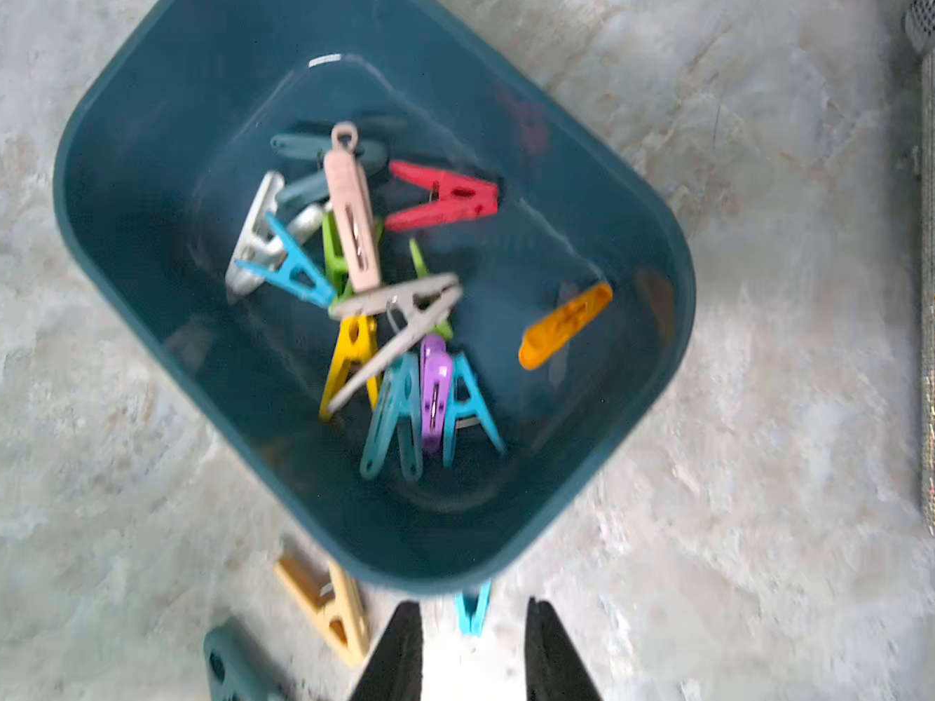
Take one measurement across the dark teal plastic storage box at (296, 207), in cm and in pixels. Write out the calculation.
Actual span: about 25.4 cm
Edge pixels: (116, 54), (601, 465)
Span in the image = sqrt((601 - 116)^2 + (465 - 54)^2) = 636 px
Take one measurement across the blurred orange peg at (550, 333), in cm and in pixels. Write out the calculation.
Actual span: about 5.1 cm
Edge pixels: (519, 360), (608, 284)
Span in the image = sqrt((608 - 519)^2 + (360 - 284)^2) = 117 px
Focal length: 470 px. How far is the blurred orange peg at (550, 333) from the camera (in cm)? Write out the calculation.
Depth = focal length * actual span / span in the image = 470 * 5.1 / 117 = 20.5 cm
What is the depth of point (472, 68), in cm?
17.8
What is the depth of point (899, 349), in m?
0.205
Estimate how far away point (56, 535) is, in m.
0.249
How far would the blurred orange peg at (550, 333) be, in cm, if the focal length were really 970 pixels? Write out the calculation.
Depth = focal length * actual span / span in the image = 970 * 5.1 / 117 = 42.3 cm
